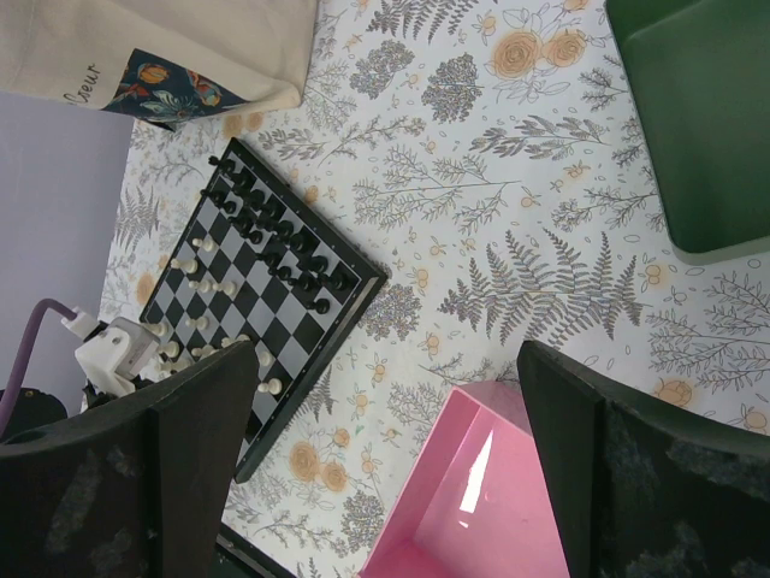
If this photo were mirrored left to right, would the part of the board at column 268, row 312 end up on the right half?
A: yes
B: no
A
Assuming x increases rightward, does the green tray at column 696, row 54 have a larger x-coordinate than the image's centre pixel?
A: yes
B: no
A
